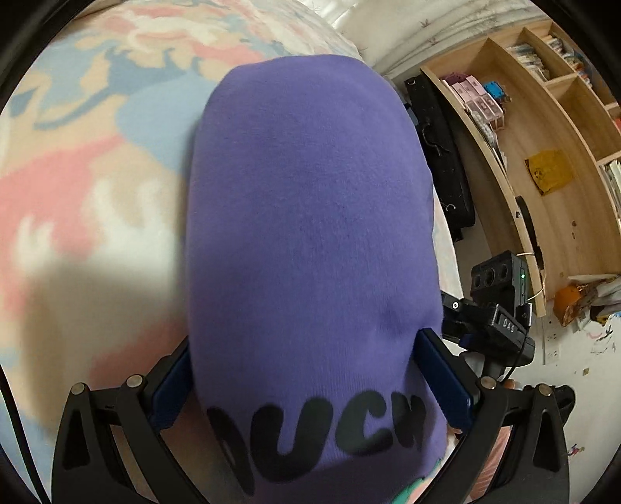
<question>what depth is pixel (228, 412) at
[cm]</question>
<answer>Approximately 7.1 cm.</answer>
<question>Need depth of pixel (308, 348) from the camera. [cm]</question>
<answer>I'd say 7.3 cm.</answer>
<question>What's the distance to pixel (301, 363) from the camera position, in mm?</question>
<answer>The camera is 71 mm from pixel (301, 363).</answer>
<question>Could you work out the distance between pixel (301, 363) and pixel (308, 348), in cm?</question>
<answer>They're about 0.5 cm apart.</answer>
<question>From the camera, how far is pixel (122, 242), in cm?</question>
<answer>Roughly 8.7 cm.</answer>
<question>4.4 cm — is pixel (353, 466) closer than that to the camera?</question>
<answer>no</answer>
